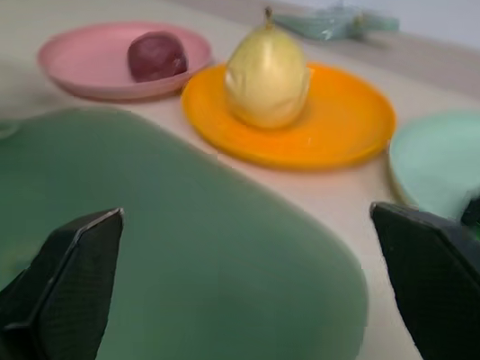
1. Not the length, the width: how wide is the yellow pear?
About 75 mm across.
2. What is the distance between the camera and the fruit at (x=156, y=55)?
The camera is 350 mm from the fruit at (x=156, y=55).
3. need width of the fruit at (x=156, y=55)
About 58 mm.
